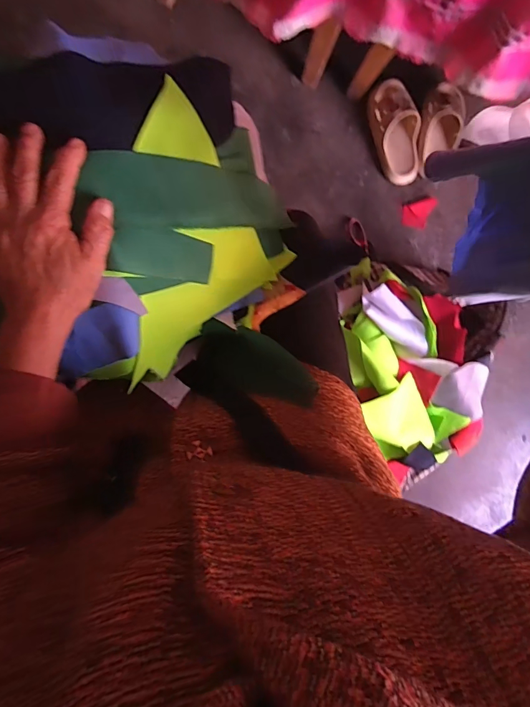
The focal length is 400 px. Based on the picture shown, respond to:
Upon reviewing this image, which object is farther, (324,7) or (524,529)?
(324,7)

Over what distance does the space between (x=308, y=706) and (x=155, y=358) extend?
30.5cm

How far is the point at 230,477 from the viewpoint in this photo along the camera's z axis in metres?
0.280

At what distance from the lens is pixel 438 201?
0.938 metres

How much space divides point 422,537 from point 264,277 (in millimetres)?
281

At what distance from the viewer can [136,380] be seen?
392 mm

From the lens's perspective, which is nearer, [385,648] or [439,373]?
[385,648]

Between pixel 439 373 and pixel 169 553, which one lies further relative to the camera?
pixel 439 373

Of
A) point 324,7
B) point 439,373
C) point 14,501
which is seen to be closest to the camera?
point 14,501

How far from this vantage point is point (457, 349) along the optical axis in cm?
77.6

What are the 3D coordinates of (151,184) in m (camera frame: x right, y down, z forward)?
(-0.100, -0.150, 0.355)

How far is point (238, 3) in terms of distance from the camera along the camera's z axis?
0.721 m

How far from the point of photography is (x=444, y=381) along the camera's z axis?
78.3cm

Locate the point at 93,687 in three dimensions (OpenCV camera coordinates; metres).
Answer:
(-0.071, 0.138, 0.165)

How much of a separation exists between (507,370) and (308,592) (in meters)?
0.912

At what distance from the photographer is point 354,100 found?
2.984ft

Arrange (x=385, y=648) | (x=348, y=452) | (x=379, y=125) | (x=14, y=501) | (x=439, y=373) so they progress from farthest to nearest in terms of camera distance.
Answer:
1. (x=379, y=125)
2. (x=439, y=373)
3. (x=348, y=452)
4. (x=14, y=501)
5. (x=385, y=648)

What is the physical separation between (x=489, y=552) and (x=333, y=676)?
0.137 meters

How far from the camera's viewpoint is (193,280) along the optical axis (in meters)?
0.389

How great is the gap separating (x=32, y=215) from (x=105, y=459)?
234 millimetres

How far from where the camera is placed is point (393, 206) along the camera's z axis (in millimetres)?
925

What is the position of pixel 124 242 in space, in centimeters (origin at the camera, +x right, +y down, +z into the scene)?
(-12.2, -9.7, 34.9)

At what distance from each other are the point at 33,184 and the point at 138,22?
0.742 meters
